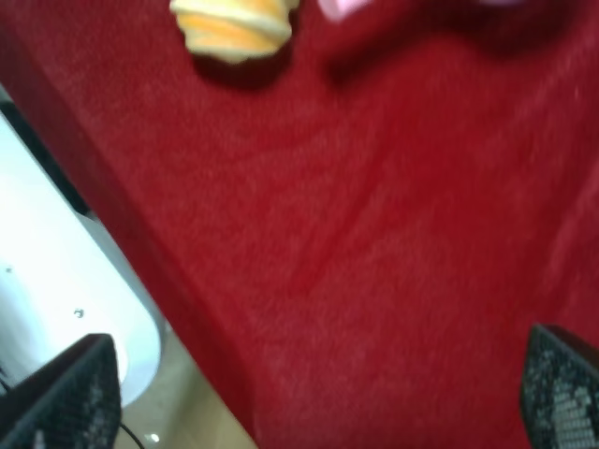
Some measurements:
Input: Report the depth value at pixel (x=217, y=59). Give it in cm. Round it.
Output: Estimated at 32 centimeters.
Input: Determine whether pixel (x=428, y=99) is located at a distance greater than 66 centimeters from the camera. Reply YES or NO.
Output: NO
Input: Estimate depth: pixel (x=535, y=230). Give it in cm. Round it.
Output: It's 36 centimeters away.
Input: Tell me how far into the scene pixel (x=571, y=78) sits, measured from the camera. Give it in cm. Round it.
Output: About 34 centimeters from the camera.
